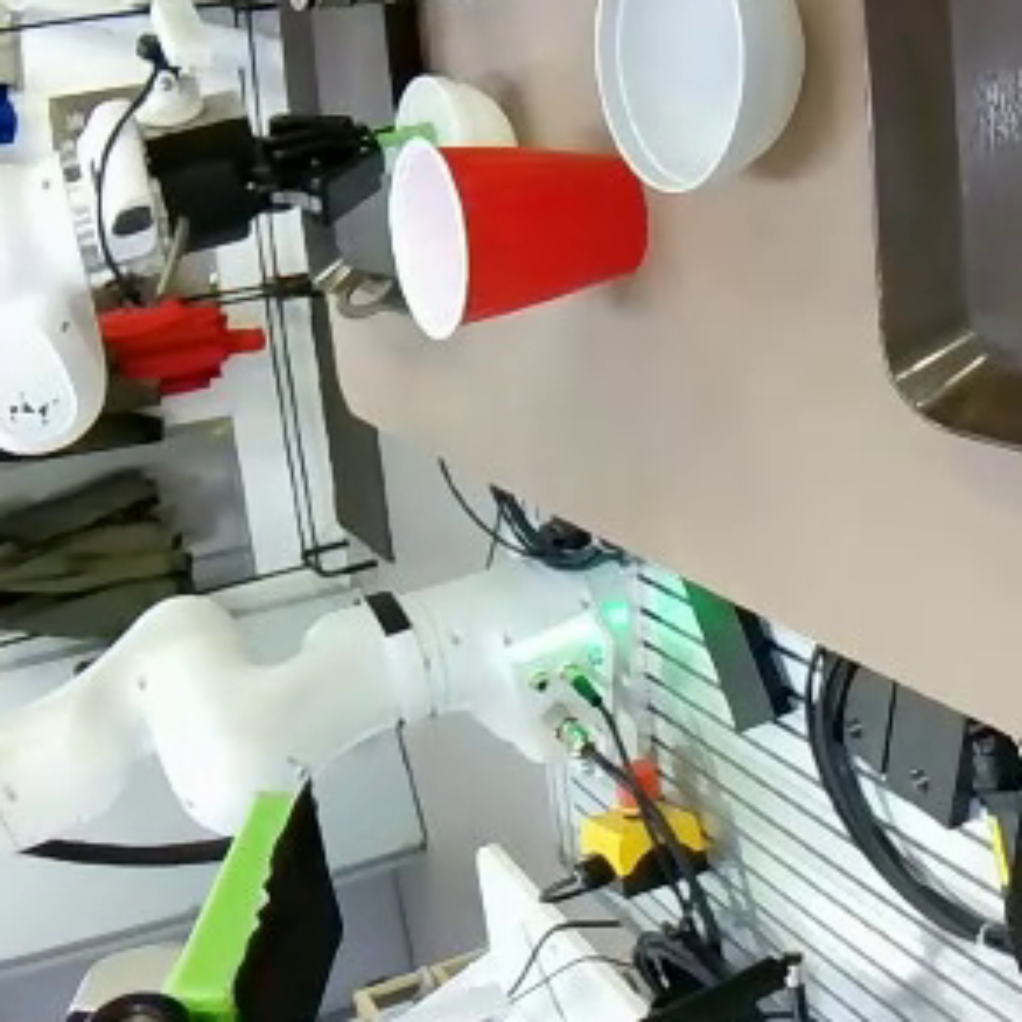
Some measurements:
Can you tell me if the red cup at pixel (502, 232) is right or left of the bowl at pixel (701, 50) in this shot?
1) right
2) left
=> 2
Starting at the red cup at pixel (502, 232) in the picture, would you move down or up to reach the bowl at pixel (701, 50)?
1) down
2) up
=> 2
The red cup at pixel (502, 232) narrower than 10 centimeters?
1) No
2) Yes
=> 2
